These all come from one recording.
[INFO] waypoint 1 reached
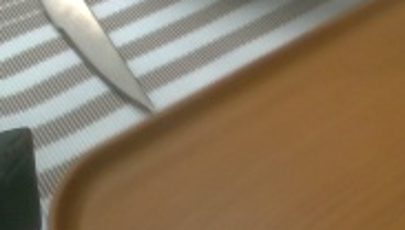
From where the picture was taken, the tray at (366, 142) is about 20.6 centimetres away.
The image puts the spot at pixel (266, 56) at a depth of 22.0 centimetres.
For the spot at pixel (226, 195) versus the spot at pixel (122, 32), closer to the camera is the spot at pixel (226, 195).
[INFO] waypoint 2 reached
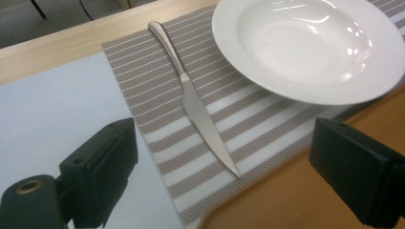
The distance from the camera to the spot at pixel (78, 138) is 20.1 centimetres.
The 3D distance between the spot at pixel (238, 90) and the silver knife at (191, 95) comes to 5.3 centimetres.
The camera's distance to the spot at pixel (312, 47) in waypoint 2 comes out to 25.8 centimetres.
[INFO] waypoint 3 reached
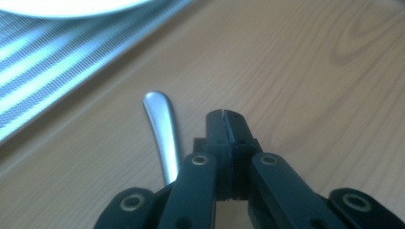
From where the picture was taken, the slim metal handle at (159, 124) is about 13.8 centimetres away.
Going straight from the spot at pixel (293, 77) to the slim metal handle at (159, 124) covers 10.6 centimetres.
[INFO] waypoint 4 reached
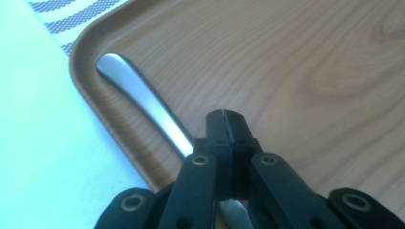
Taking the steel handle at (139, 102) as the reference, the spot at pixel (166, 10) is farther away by 2.5 centimetres.
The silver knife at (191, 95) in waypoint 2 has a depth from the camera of 22.7 centimetres.
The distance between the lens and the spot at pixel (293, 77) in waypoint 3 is 15.9 centimetres.
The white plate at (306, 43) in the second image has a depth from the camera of 26.2 centimetres.
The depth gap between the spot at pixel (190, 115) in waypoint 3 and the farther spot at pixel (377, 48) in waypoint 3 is 3.1 centimetres.
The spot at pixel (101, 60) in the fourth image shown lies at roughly 12.6 centimetres from the camera.
